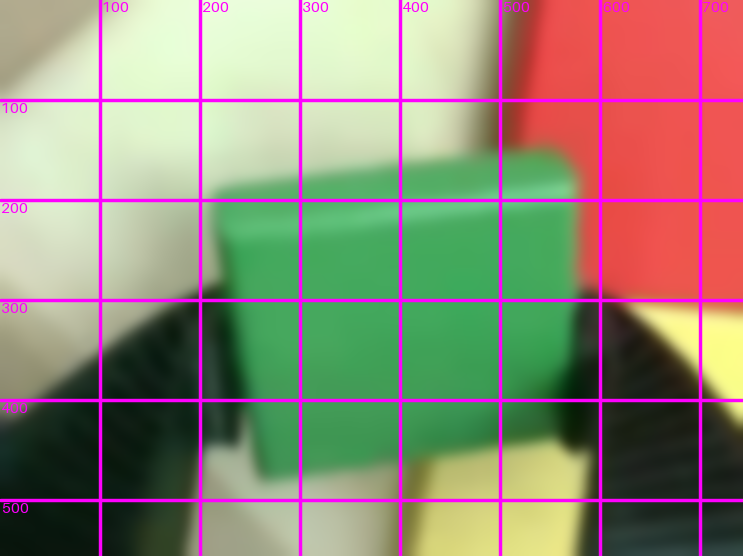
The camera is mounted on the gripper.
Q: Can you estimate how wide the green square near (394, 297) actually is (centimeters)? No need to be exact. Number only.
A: 4
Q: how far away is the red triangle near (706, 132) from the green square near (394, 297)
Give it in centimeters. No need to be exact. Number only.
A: 4
